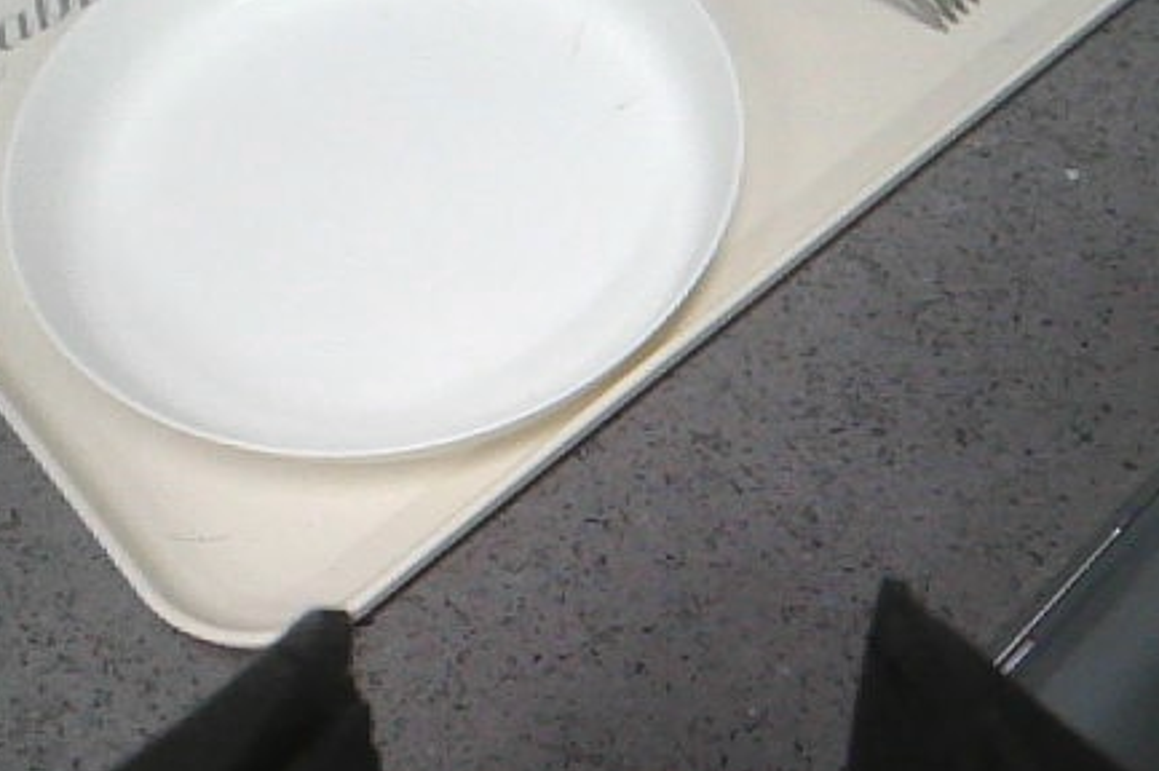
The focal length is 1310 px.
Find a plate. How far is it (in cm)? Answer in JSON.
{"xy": [370, 175], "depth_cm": 34.8}
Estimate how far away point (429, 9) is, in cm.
37.6
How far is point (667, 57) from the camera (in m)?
0.354
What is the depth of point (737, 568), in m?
0.293
